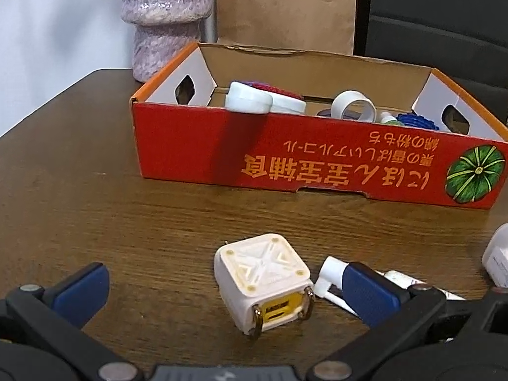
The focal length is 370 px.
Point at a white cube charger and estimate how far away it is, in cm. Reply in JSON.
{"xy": [265, 285], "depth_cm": 17.2}
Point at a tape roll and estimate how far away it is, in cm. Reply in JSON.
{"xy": [346, 99], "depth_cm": 36.2}
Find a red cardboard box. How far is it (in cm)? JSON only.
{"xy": [189, 139], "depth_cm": 27.6}
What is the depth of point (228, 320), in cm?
19.0
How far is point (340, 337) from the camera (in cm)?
17.8
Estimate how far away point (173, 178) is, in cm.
30.1
